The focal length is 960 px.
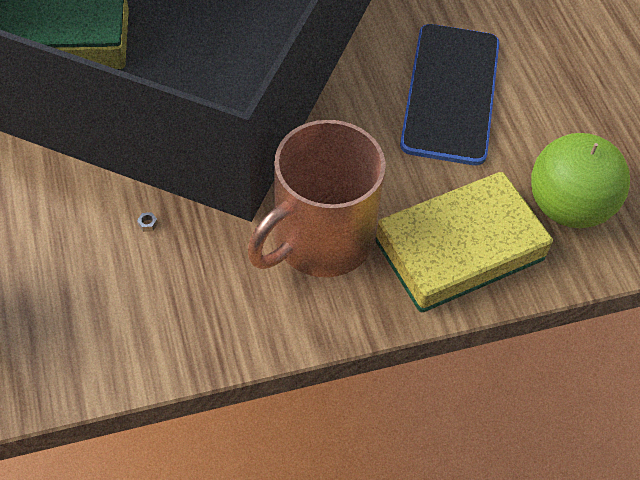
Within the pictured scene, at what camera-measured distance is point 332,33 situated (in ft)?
2.532

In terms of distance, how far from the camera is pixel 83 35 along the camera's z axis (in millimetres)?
781

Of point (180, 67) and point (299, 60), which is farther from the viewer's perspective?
point (180, 67)

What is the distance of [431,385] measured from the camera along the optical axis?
5.567 feet

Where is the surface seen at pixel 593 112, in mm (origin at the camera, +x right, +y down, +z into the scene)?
(230, -107, 807)

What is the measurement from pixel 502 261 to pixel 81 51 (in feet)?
1.249

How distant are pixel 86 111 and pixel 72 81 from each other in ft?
0.098

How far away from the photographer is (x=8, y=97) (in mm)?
724

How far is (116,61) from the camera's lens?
797 mm

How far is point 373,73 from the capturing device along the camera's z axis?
821 mm

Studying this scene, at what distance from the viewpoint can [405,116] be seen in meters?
0.786

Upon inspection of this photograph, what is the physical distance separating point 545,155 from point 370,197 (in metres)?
0.156

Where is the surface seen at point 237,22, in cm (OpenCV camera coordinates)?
(-7.3, -19.1, 84.3)

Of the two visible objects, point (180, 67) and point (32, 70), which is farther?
point (180, 67)

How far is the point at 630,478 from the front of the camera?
1618 mm

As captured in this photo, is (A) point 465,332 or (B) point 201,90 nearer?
(A) point 465,332

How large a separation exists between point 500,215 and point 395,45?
211 mm
